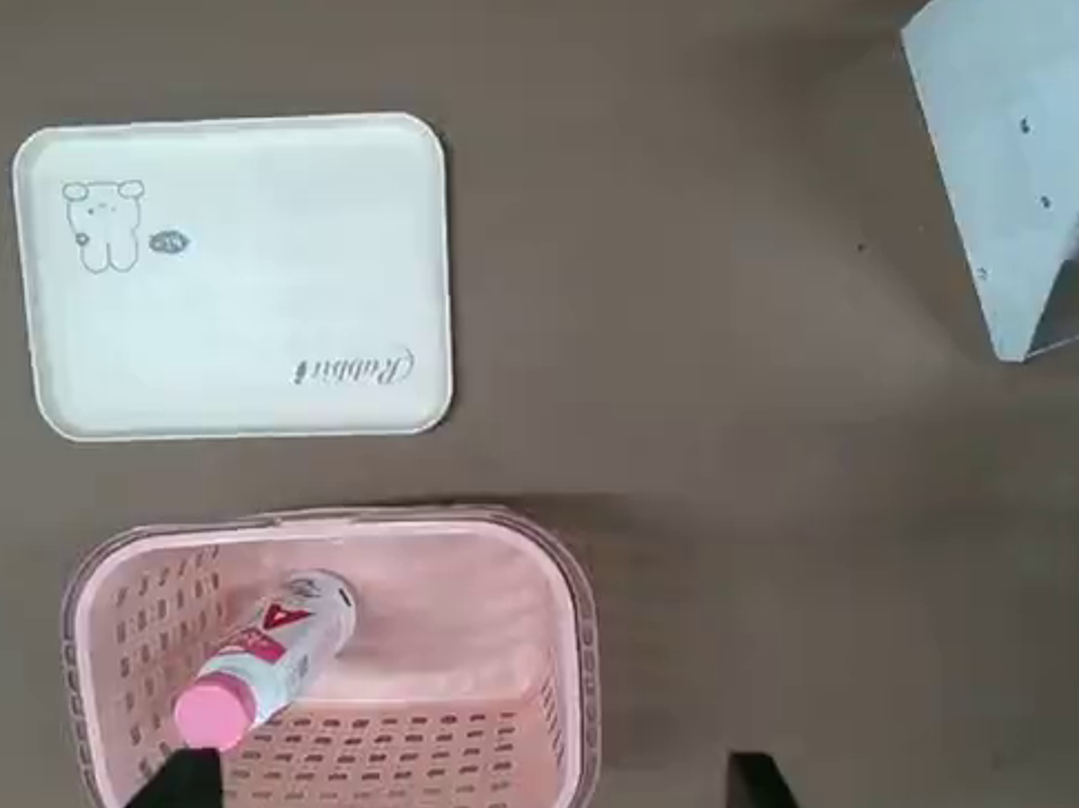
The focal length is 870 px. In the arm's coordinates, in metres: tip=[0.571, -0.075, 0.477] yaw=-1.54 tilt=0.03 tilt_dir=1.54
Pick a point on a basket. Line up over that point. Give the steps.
Basket: at (553, 607)
Where the gripper would land: (543, 472)
Error right in the picture ≈ 0.009 m
Error up in the picture ≈ -0.057 m
Picture right, in the arm's axes = (cos(yaw), sin(yaw)) = (cos(-1.54), sin(-1.54)) = (0.031, -1.000)
Picture up, in the arm's axes = (-sin(yaw), cos(yaw)) = (1.000, 0.031)
Move = error right × picture right + error up × picture up = 0.009 × (0.031, -1.000) + (-0.057) × (1.000, 0.031) = (-0.057, -0.011) m
Goal = tip + move = (0.571, -0.075) + (-0.057, -0.011) = (0.514, -0.086) m
Distance to move = √((-0.057)² + (-0.011)²) = 0.058 m
Lined up already (within 0.02 m)? 0.058 ≥ 0.02, so no
